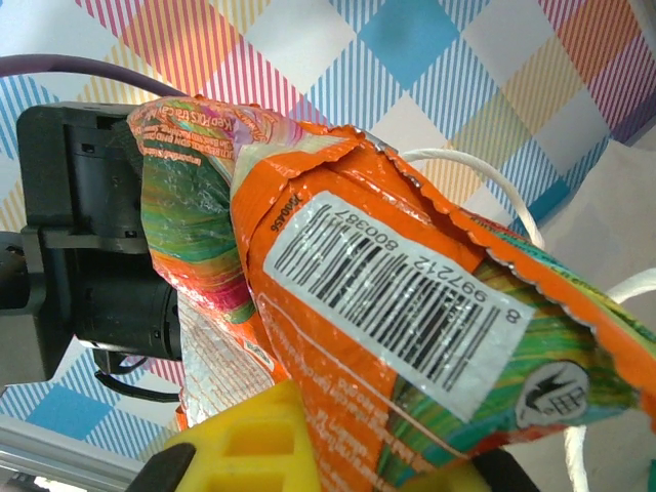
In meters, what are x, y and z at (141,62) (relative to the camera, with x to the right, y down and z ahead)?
(-0.186, -0.191, 0.411)

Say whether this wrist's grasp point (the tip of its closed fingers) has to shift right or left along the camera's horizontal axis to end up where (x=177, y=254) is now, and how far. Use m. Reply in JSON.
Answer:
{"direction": "left", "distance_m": 0.033}

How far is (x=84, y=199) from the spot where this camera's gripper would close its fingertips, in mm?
139

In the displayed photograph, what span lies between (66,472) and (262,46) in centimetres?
61.2

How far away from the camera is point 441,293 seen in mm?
57

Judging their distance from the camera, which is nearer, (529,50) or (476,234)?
(476,234)

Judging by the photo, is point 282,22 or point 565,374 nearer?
point 565,374

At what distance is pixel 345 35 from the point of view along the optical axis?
17.22 inches

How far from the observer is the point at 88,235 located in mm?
173

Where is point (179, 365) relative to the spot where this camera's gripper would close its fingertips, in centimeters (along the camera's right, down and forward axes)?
(-20.4, 13.2, 47.4)

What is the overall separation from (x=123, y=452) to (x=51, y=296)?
579 millimetres

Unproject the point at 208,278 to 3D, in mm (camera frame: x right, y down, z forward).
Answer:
(-25, 7, 89)

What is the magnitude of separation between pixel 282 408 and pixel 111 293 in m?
0.15

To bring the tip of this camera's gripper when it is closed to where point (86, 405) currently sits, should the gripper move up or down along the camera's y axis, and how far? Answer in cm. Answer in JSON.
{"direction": "down", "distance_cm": 19.3}

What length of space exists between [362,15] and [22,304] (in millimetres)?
415

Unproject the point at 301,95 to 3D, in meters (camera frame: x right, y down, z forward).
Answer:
(-0.024, -0.172, 0.456)

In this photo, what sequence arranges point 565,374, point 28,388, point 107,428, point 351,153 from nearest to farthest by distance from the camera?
point 565,374, point 351,153, point 28,388, point 107,428

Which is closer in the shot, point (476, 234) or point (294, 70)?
point (476, 234)

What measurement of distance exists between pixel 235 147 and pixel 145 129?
0.070 feet

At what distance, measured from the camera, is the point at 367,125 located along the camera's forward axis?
486mm

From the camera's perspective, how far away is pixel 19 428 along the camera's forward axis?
1.818 feet

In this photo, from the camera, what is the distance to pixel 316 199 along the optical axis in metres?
0.07

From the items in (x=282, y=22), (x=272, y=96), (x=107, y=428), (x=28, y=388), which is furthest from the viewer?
(x=107, y=428)

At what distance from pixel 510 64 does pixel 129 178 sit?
488 millimetres

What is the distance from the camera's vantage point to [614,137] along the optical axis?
56.5 cm

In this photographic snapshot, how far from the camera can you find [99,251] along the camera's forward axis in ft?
0.63

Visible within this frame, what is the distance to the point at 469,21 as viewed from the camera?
1.497ft
